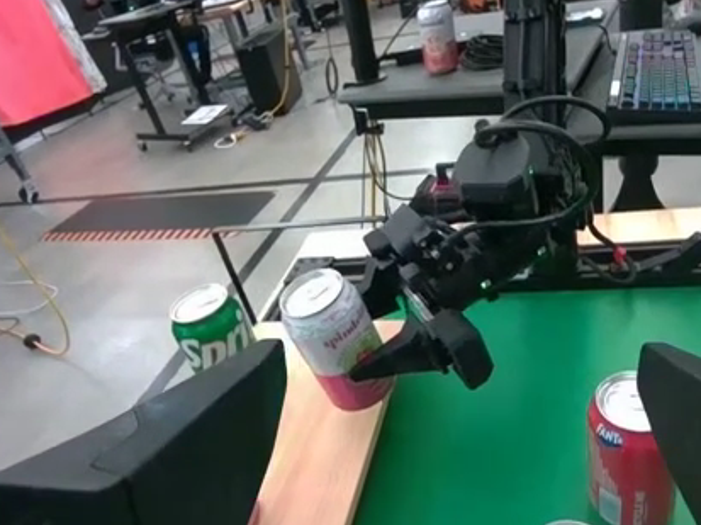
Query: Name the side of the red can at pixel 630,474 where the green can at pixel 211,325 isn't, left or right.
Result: Right.
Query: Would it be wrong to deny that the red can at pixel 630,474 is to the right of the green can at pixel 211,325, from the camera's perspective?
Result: Yes.
